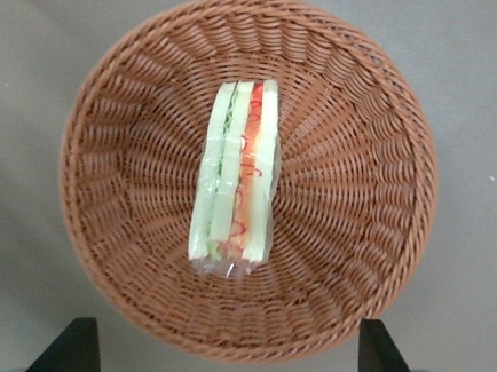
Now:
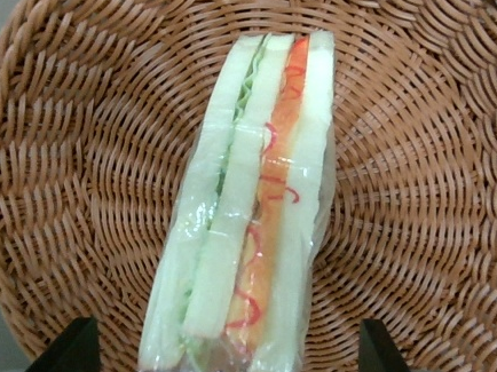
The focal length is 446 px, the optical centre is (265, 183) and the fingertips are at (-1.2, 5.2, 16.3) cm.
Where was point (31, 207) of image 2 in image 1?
[95, 195]
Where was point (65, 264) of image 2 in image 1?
[116, 231]
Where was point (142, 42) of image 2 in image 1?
[160, 87]
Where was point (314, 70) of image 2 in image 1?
[266, 103]
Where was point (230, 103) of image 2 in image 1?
[221, 125]
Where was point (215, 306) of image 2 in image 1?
[223, 228]
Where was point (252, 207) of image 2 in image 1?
[238, 179]
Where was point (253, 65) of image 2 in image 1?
[232, 102]
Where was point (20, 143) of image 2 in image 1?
[88, 154]
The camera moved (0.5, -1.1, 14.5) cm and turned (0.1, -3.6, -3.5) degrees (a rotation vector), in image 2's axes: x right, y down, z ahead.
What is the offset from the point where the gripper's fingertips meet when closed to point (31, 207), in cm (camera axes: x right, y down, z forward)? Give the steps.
In image 1: (95, 195)
Lens distortion: small
Without the rotation = (95, 195) rotated by (-0.1, 3.6, 3.5) degrees = (126, 186)
Parallax in x = 126 - 31 = 95 px
Pixels from centre = 126 - 265 = -139 px
Depth = (focal length * move right - pixels from centre * move ahead) / parallax = (446 * 0.5 - (-139) * 14.5) / 95 = (223 - (-2015.5)) / 95 = 2238.5 / 95 = 23.6 cm
Right of the camera = (x - centre x) * depth / focal length = (31 - 265) * 23.6 / 446 = -12.4 cm
Down from the camera = (y - centre y) * depth / focal length = (207 - 183) * 23.6 / 446 = 1.3 cm
Offset = (right, down, depth) - fingertips = (-12.4, 1.3, 23.6) - (-1.2, 5.2, 16.3) = (-11.2, -3.9, 7.3) cm
Between the fingers? no
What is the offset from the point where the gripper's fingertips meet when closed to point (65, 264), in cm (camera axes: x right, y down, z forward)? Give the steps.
In image 1: (116, 231)
Lens distortion: small
Without the rotation = (116, 231) rotated by (-0.1, 3.6, 3.5) degrees = (144, 223)
Parallax in x = 144 - 65 = 79 px
Pixels from centre = 144 - 265 = -121 px
Depth = (focal length * move right - pixels from centre * move ahead) / parallax = (446 * 0.5 - (-121) * 14.5) / 79 = (223 - (-1754.5)) / 79 = 1977.5 / 79 = 25.0 cm
Right of the camera = (x - centre x) * depth / focal length = (65 - 265) * 25.0 / 446 = -11.2 cm
Down from the camera = (y - centre y) * depth / focal length = (264 - 183) * 25.0 / 446 = 4.5 cm
Offset = (right, down, depth) - fingertips = (-11.2, 4.5, 25.0) - (-1.2, 5.2, 16.3) = (-10.0, -0.7, 8.7) cm
Between the fingers? no
